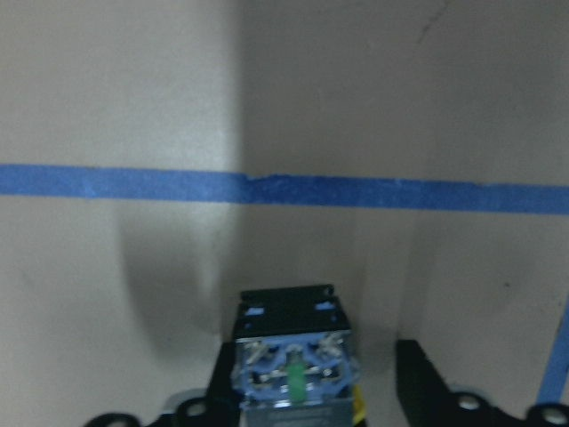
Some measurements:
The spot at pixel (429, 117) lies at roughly 12.7 cm from the camera.
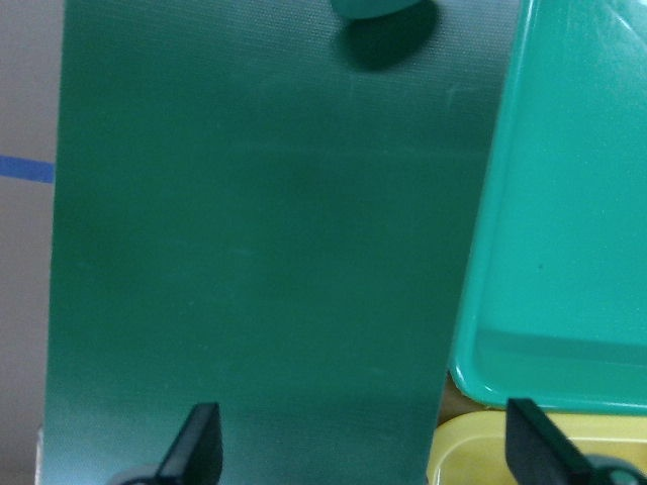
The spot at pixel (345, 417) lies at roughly 18.4 cm from the camera.
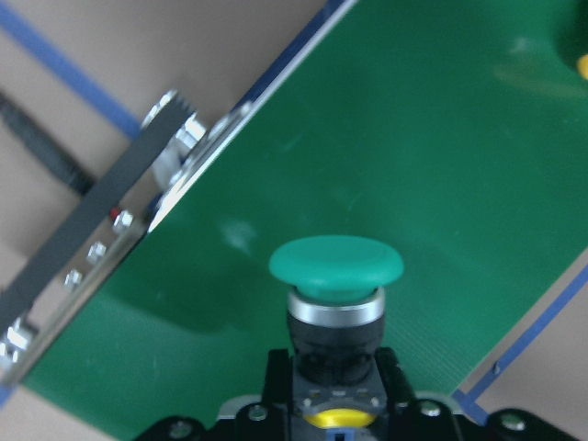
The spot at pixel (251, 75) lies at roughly 21.4 cm from the camera.
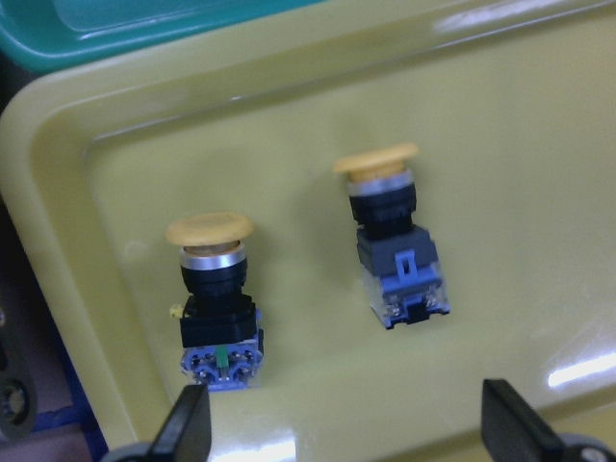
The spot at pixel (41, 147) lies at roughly 17.9 cm from the camera.
